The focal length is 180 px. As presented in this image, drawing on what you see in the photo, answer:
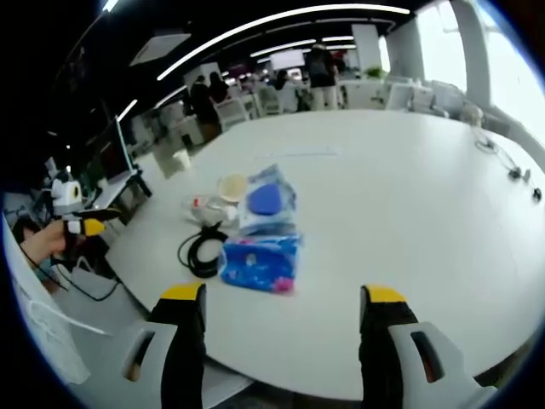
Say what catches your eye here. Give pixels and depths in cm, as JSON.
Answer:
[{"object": "small white tub", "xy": [232, 187], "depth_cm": 41.3}]

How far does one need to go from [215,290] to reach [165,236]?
0.834ft

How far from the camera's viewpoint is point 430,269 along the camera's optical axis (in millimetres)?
199

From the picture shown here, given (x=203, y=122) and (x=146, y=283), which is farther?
(x=203, y=122)

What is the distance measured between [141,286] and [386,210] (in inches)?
22.09

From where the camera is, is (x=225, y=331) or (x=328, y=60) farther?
(x=328, y=60)

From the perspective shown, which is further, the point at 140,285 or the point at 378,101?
the point at 378,101

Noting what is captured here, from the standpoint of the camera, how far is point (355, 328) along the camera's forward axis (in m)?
0.181

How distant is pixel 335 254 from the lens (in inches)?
10.89

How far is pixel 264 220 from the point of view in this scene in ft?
1.184

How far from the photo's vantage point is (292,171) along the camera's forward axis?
0.494 metres

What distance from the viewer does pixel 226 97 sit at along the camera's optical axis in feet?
9.057

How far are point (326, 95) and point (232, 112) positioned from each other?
4.991 ft

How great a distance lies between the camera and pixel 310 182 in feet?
1.434

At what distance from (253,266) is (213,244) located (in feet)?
0.400

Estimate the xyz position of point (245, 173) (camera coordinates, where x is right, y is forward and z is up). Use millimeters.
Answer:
(-112, 552, 108)

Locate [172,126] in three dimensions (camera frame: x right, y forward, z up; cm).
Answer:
(-302.2, 397.9, 225.6)

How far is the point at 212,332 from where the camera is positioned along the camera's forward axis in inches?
8.35
